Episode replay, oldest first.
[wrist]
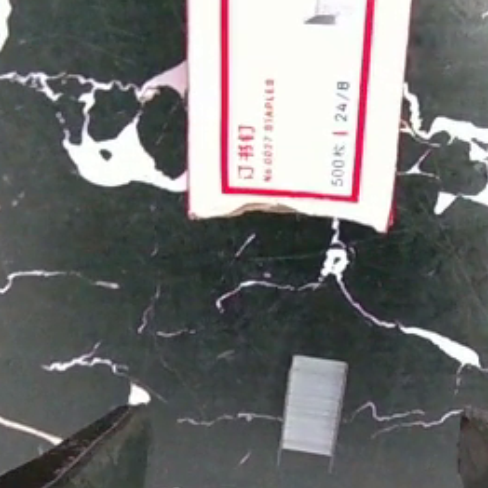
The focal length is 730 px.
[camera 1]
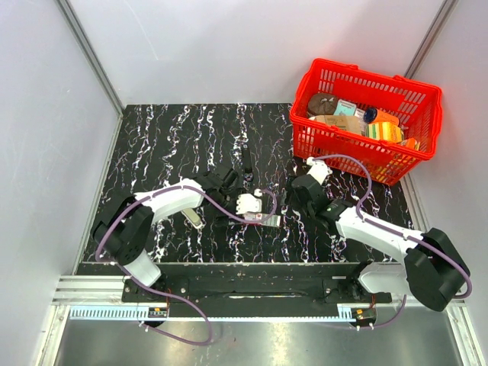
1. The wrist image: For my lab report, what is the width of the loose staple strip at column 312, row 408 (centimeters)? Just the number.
1.3
